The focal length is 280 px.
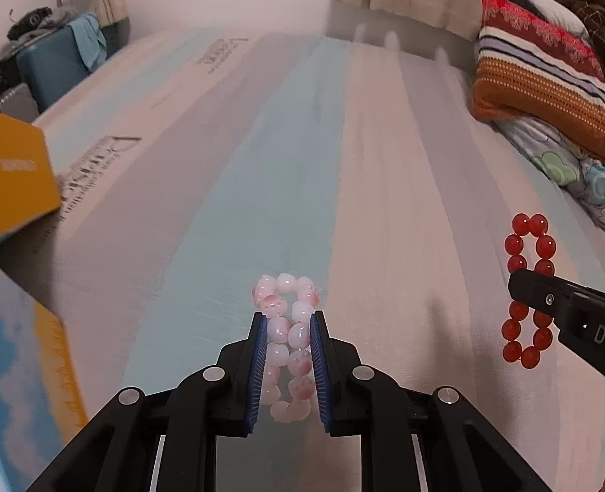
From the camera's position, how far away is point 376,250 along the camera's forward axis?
279 mm

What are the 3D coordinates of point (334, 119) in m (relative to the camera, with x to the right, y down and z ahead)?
(0.057, -0.219, 0.448)

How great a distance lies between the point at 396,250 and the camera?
28.2 cm

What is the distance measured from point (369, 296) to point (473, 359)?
0.123 metres

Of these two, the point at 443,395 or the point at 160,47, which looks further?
the point at 160,47

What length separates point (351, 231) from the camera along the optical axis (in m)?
0.292

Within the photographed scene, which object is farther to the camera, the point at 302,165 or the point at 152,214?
the point at 302,165

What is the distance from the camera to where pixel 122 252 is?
9.59 inches

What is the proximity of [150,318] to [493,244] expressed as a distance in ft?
1.323

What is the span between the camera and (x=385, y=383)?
70 millimetres

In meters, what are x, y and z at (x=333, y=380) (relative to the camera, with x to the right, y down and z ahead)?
(0.010, 0.039, 0.074)

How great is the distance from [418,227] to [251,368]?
0.281 m

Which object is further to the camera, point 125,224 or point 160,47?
point 160,47

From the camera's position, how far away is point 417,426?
0.060m

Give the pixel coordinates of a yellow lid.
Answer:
(5, 176)

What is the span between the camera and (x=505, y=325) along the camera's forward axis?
133 millimetres

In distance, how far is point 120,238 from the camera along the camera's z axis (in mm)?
253

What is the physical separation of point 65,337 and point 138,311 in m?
0.085
